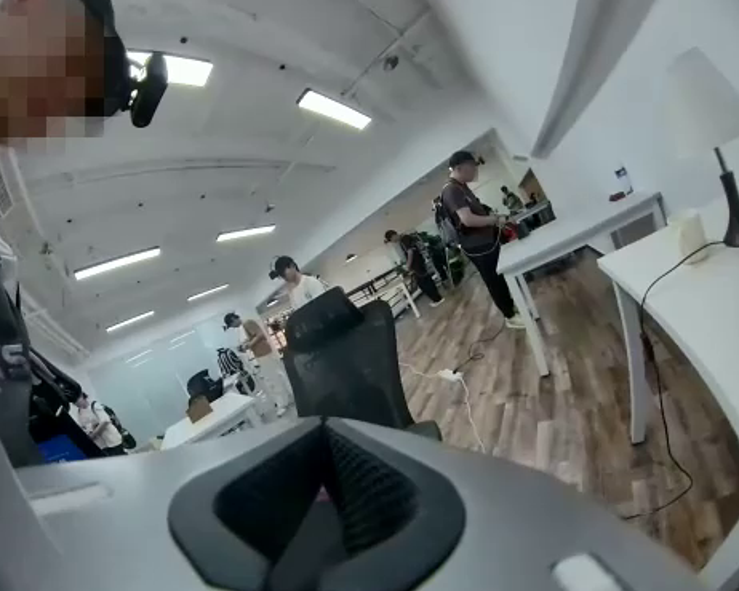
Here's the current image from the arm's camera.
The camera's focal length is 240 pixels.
Need the closer of pixel <461, 262> and pixel <509, 123> to the camera. Closer: pixel <509, 123>
Need the closer of pixel <173, 136> and pixel <279, 114> to the camera. Closer: pixel <173, 136>
Need the closer of pixel <456, 309> and pixel <167, 170> to the camera. Closer: pixel <167, 170>
Tell me the distance between pixel <279, 114> and pixel <173, 136>. I need it in meters. Looks like 1.29 meters.
Pixel <459, 301> — depth? I need it in meters. About 3.89 meters.
Let me check the distance from pixel <461, 262> to pixel <456, 309>. I need it in meters. Somewhere around 1.31 meters.
